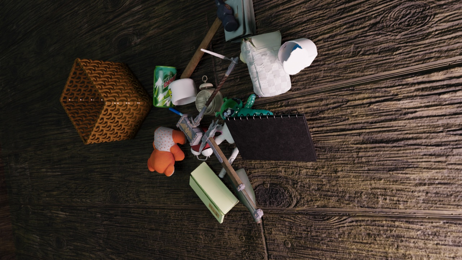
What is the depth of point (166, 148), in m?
1.18
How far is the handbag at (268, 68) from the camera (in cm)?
92.7
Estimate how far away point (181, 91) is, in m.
1.11
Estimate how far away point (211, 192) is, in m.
1.09
